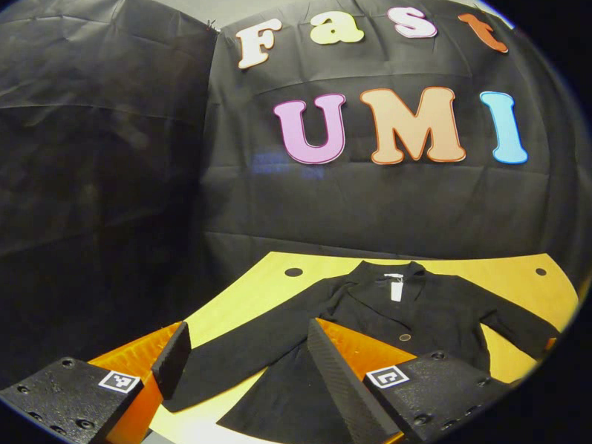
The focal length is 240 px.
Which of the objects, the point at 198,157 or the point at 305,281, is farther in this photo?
the point at 198,157

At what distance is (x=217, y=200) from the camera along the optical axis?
39.67 inches

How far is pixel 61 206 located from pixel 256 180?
0.75m

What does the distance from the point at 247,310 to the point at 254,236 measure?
1.923 ft

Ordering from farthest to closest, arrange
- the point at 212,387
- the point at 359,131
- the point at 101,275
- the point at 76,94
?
the point at 359,131 > the point at 101,275 > the point at 76,94 > the point at 212,387

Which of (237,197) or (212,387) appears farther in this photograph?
(237,197)

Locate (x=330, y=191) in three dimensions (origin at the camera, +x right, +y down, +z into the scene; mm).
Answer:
(131, -129, 874)

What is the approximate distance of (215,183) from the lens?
39.24 inches

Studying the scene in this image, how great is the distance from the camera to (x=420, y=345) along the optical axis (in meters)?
0.30

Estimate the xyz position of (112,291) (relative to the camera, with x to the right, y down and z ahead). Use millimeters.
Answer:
(-549, 260, 534)

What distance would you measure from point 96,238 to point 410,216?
1015 mm

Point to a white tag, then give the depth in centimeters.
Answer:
[397, 289], 47.2 centimeters

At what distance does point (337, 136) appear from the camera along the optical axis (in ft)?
2.68

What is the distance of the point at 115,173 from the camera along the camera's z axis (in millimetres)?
532

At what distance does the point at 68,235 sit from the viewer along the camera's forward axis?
1.277 ft

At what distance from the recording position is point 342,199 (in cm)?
86.4

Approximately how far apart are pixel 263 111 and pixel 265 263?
71.6 cm

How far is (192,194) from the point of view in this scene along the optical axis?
0.94 metres
